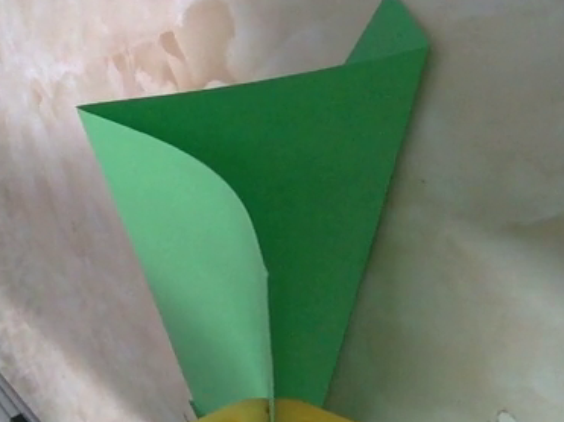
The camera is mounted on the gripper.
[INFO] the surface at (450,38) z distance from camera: 113 mm.
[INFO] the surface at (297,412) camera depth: 85 mm.
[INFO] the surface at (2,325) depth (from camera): 493 mm.
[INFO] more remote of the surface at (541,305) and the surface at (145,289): The surface at (145,289).
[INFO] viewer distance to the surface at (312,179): 120 mm.
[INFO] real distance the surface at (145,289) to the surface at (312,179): 151 mm.
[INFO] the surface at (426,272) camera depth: 133 mm.
